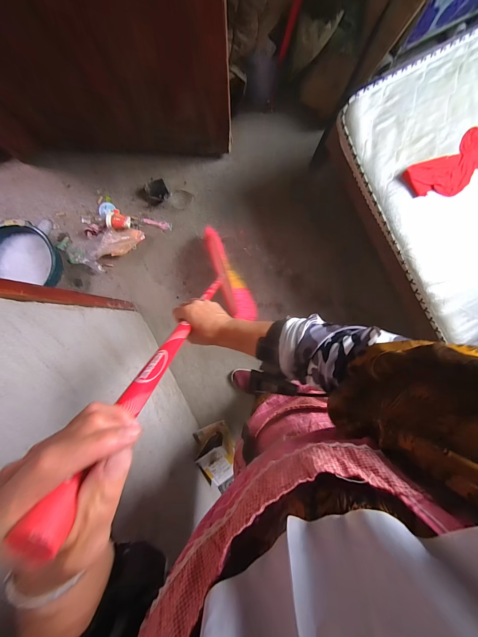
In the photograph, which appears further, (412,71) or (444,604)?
(412,71)

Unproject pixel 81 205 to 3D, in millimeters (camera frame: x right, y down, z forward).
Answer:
(-667, -480, 1080)

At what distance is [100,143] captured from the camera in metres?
1.030

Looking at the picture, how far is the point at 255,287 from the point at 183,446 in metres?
0.698

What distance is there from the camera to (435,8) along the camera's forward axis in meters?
0.937

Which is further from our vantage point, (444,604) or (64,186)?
(64,186)

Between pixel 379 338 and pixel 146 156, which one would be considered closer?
pixel 379 338

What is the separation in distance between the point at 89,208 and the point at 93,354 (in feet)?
2.465

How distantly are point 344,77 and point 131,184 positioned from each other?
0.936 m

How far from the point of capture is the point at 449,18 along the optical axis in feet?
3.317

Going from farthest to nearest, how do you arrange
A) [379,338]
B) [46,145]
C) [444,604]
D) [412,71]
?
[46,145] > [412,71] > [379,338] > [444,604]

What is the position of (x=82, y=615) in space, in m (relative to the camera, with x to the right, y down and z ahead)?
(-0.108, 0.203, 0.175)

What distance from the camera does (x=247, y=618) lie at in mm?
131

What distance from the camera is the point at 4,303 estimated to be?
46.9cm

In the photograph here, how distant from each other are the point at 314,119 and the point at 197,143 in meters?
0.516

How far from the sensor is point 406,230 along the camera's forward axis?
0.792 meters

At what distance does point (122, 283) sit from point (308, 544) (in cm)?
113.8

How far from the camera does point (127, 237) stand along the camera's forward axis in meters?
1.078

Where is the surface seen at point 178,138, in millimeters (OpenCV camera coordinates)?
(-238, -708, 1001)

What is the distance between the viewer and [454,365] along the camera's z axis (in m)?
0.159

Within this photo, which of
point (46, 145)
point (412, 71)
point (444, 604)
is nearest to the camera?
point (444, 604)

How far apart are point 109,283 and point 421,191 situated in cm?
117.8

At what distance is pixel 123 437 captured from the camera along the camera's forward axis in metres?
0.136
